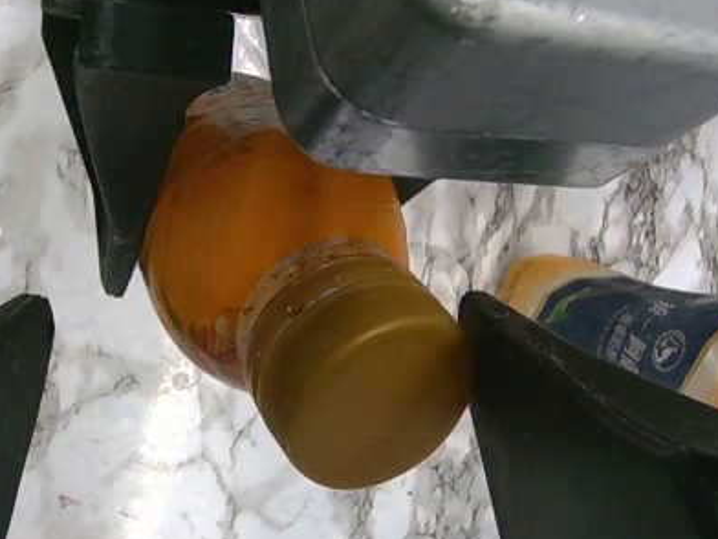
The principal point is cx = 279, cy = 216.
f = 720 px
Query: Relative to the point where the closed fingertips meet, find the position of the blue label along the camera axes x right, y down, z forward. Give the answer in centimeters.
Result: (16.1, 2.9, 15.2)
